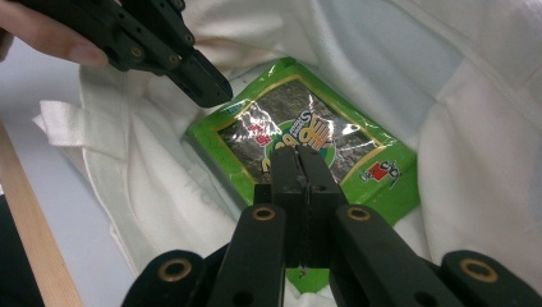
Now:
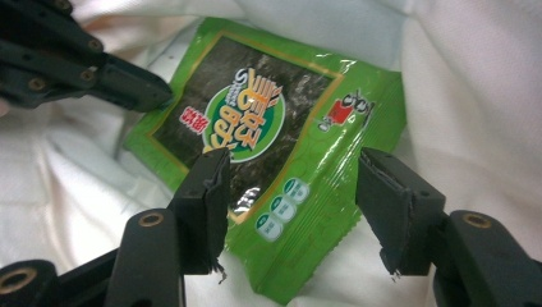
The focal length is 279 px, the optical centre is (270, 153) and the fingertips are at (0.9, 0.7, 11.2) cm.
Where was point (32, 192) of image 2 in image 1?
[119, 149]
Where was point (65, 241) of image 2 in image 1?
[132, 194]
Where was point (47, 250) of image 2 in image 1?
[122, 198]
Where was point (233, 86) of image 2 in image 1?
[297, 121]
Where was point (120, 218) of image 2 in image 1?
[184, 190]
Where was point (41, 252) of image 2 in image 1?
[118, 195]
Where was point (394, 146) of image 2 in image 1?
[410, 209]
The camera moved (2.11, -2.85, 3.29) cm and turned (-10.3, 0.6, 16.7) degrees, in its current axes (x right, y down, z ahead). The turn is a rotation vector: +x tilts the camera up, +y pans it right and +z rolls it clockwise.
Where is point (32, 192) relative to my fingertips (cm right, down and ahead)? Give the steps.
Same point in image 1: (119, 149)
Lens distortion: small
Without the rotation = (119, 149) rotated by (10.3, -0.6, -16.7) degrees = (113, 144)
Parallax in x = 113 - 32 = 81 px
Pixels from centre = 113 - 270 = -157 px
Depth = (focal length * move right - pixels from centre * move ahead) / parallax = (279 * 2.11 - (-157) * 3.29) / 81 = (588.69 - (-516.53)) / 81 = 1105.22 / 81 = 13.6 cm
Right of the camera = (x - centre x) * depth / focal length = (32 - 270) * 13.6 / 279 = -11.6 cm
Down from the camera = (y - centre y) * depth / focal length = (192 - 153) * 13.6 / 279 = 1.9 cm
Offset = (right, down, depth) - fingertips = (-11.6, 1.9, 13.6) - (0.9, 0.7, 11.2) = (-12.5, 1.2, 2.4) cm
Between the fingers? no
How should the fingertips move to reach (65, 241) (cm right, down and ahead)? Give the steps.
Same point in image 1: (132, 194)
Lens distortion: small
Without the rotation = (132, 194) rotated by (10.3, -0.6, -16.7) degrees = (142, 182)
Parallax in x = 142 - 65 = 77 px
Pixels from centre = 142 - 270 = -128 px
Depth = (focal length * move right - pixels from centre * move ahead) / parallax = (279 * 2.11 - (-128) * 3.29) / 77 = (588.69 - (-421.12)) / 77 = 1009.81 / 77 = 13.1 cm
Right of the camera = (x - centre x) * depth / focal length = (65 - 270) * 13.1 / 279 = -9.6 cm
Down from the camera = (y - centre y) * depth / focal length = (241 - 153) * 13.1 / 279 = 4.1 cm
Offset = (right, down, depth) - fingertips = (-9.6, 4.1, 13.1) - (0.9, 0.7, 11.2) = (-10.5, 3.4, 1.9) cm
Between the fingers? no
